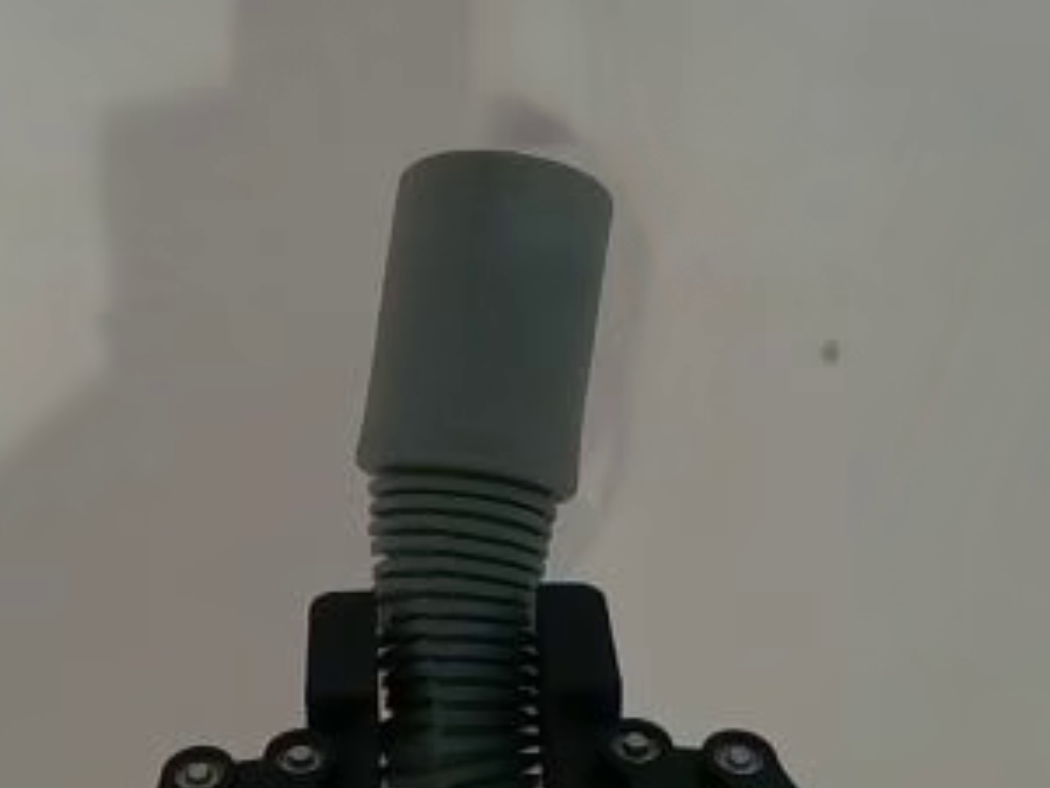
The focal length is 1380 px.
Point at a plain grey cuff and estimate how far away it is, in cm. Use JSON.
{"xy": [495, 323], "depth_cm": 17.0}
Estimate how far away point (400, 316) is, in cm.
17.3
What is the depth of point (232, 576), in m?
0.236
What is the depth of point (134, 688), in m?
0.236
